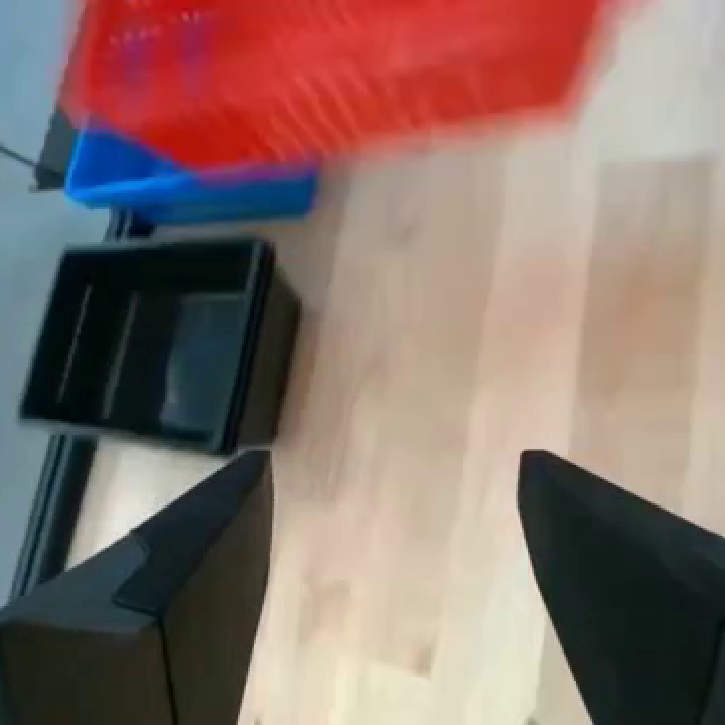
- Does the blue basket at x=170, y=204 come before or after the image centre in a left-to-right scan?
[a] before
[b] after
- [a]
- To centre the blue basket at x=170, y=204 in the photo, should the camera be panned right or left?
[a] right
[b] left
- [b]
